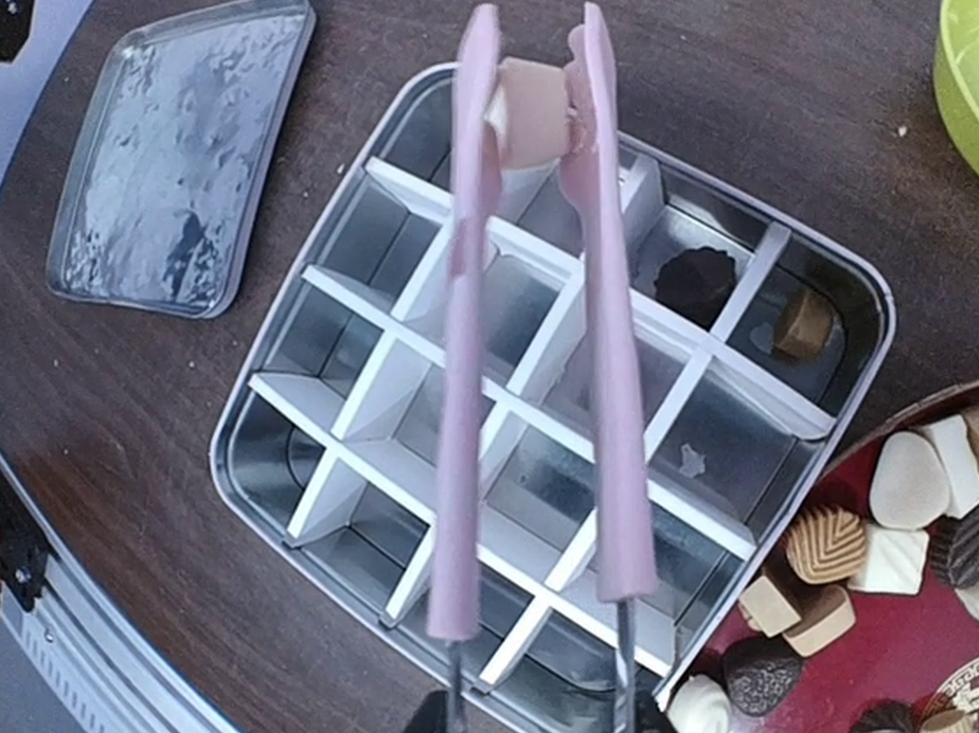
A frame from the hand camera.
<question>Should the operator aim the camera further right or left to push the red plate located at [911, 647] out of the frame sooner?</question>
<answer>left</answer>
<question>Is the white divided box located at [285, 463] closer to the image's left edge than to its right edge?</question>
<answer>yes</answer>
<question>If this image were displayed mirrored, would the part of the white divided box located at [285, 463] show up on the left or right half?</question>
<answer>right</answer>
